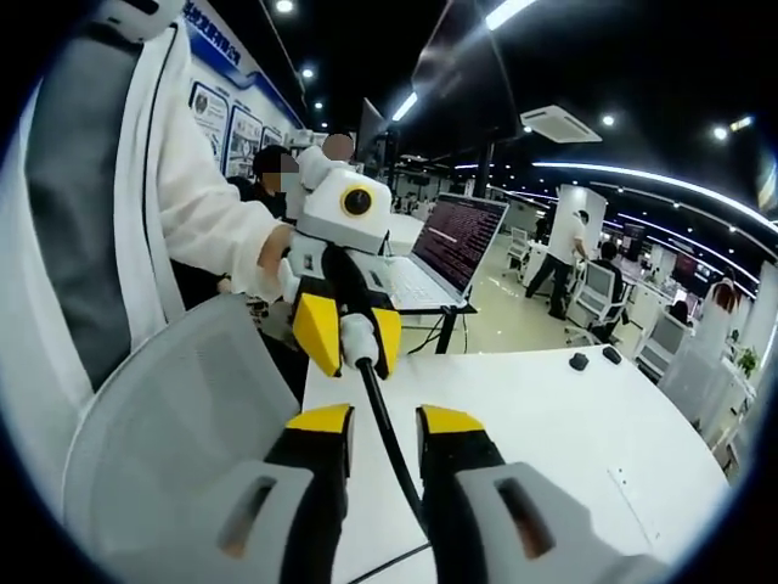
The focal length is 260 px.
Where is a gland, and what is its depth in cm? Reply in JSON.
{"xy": [358, 343], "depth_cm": 13.9}
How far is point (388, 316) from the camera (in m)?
0.169
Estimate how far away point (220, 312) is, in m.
0.280
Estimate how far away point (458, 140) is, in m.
0.511
